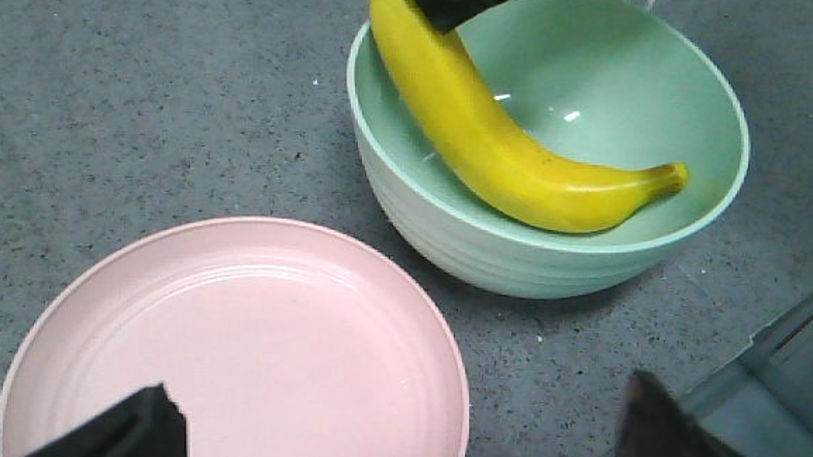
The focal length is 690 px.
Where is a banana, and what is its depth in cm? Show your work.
Position in the image: (553, 192)
Endpoints: (378, 49), (632, 214)
Apparent span = √((632 − 378)² + (214 − 49)²) = 303 px
Real span ≈ 15.3 cm
Distance = focal length × real span ÷ apparent span = 690 × 15.3 ÷ 303 = 34.8 cm
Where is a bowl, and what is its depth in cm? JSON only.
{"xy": [606, 83], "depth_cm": 40.4}
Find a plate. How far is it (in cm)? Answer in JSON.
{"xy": [309, 363], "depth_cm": 33.8}
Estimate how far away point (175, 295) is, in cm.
34.5
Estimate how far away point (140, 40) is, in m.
0.461
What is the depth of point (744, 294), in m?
0.404
